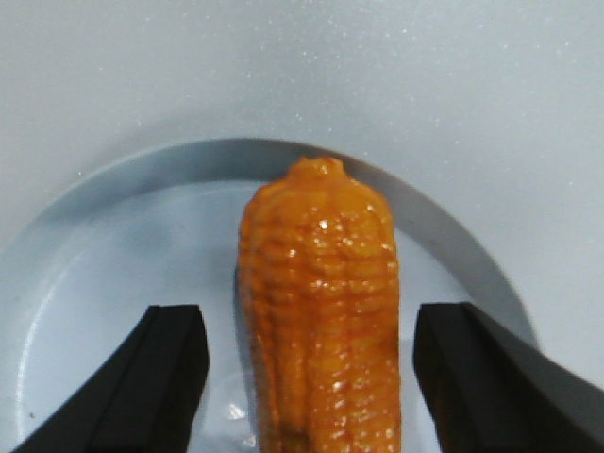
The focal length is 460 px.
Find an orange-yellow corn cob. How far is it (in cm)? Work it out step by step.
Pixel: (319, 264)
Endpoints: (244, 306), (399, 304)
Size in pixels = sqrt((399 - 244)^2 + (306 - 304)^2) = 155 px
Physical size ≈ 4.2 cm
Depth = focal length * physical size / size in pixels = 460 * 4.2 / 155 = 12.5 cm
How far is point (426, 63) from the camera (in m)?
0.156
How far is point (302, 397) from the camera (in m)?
0.117
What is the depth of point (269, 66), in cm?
15.5
